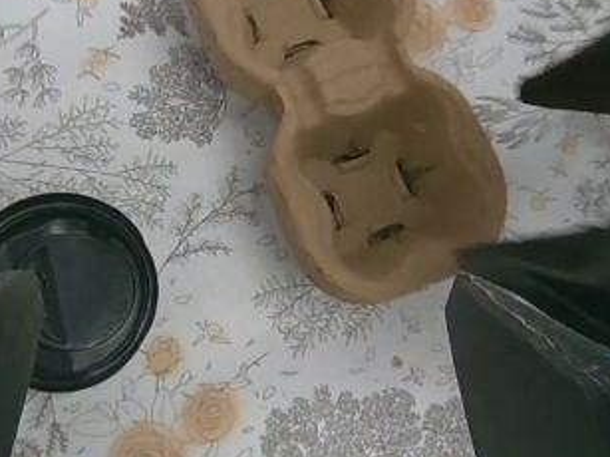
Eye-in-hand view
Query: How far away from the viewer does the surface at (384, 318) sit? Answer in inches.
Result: The camera is 17.3 inches from the surface at (384, 318).
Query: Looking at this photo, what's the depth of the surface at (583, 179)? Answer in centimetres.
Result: Depth: 47.6 centimetres.
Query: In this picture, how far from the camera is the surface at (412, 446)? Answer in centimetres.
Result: Looks like 43.2 centimetres.
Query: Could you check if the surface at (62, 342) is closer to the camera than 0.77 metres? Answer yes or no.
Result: yes
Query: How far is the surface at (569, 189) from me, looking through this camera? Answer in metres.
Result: Estimated at 0.474 metres.
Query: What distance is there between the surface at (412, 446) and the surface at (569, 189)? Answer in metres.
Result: My estimate is 0.177 metres.
